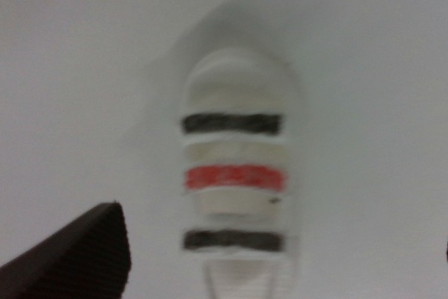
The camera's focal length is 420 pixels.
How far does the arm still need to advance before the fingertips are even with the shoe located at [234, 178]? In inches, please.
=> 1.8 inches
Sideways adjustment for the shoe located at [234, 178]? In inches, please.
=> left: 0.9 inches
